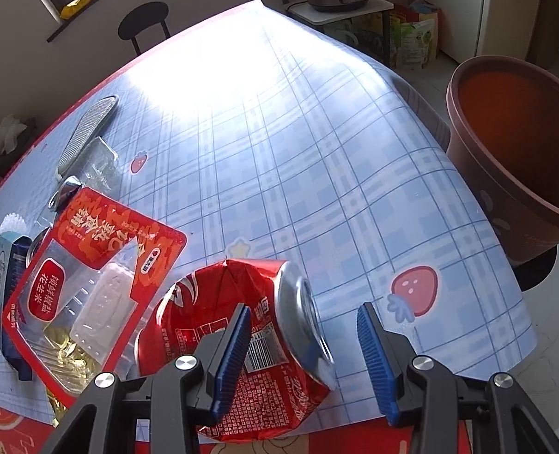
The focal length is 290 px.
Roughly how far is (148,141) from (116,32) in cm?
115.9

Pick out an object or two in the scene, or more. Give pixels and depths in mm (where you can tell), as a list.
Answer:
- crushed red can (252, 344)
- red snack packet (90, 260): 168 mm
- brown tub (538, 154): 293 mm
- blue checked tablecloth (293, 149): 208 mm

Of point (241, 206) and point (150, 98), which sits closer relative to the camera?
point (241, 206)

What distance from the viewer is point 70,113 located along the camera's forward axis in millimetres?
483

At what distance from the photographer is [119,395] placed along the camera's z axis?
0.06 m

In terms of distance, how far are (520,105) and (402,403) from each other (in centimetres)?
44.0

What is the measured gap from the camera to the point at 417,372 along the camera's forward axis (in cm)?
6.4

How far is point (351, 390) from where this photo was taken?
0.430ft

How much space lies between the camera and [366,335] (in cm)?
9.5

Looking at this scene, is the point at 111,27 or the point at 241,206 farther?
the point at 111,27

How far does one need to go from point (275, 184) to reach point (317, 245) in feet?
0.20

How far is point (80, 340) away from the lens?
0.575 feet

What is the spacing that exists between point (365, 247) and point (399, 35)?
1.42 metres

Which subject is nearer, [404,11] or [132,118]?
[132,118]

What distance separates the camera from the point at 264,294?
0.12 metres

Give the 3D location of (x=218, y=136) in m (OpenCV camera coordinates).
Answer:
(-0.058, -0.085, 0.255)

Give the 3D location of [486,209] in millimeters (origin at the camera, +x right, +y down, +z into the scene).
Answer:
(222, -21, 249)

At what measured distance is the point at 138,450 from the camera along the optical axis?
147mm
